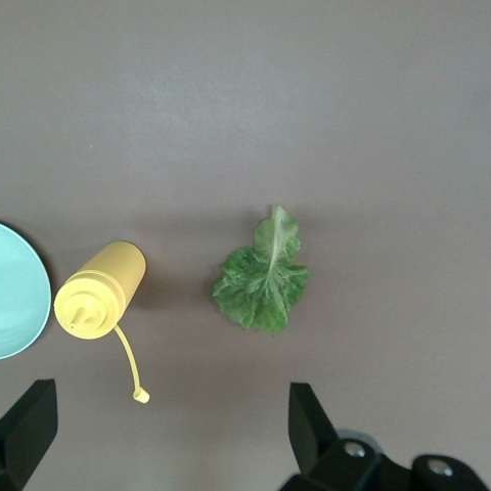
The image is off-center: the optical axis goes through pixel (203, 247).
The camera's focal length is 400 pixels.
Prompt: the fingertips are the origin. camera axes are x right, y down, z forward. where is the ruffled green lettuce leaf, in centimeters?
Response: (9.0, -2.0, 34.9)

